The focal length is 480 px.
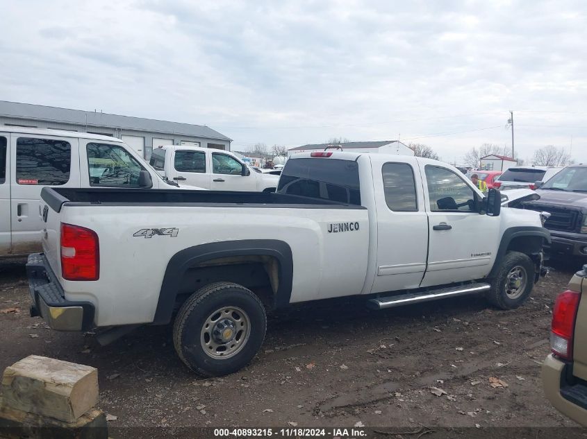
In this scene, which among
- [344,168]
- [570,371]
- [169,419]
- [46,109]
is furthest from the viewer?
[46,109]

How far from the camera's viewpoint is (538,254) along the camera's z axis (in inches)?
252

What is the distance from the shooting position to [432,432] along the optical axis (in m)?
3.43

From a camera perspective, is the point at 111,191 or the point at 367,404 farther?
the point at 111,191

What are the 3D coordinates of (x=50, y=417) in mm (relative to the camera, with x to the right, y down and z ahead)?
(-1383, 1126, 2719)

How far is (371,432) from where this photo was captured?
3404 millimetres

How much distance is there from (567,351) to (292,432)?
1854 mm

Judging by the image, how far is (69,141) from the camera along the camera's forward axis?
21.9 ft

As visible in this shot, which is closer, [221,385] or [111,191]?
[221,385]

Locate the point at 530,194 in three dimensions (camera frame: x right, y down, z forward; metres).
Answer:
(3.87, -0.41, 7.80)

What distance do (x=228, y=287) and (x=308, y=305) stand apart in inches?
74.4

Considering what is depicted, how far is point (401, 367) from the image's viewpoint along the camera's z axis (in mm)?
4488

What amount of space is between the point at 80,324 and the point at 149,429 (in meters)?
0.90

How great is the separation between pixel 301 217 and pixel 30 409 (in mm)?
2519

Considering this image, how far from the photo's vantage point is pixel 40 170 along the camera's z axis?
21.3ft

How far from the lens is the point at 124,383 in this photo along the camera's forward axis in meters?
4.01

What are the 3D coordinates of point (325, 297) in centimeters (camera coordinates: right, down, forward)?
(32, 78, 472)

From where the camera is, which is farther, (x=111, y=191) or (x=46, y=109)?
(x=46, y=109)

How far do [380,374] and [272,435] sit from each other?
1366 millimetres

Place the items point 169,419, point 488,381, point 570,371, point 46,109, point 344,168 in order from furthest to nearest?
point 46,109 > point 344,168 > point 488,381 > point 169,419 > point 570,371

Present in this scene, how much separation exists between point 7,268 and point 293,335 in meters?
5.00

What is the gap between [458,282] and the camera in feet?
19.7

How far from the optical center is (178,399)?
148 inches
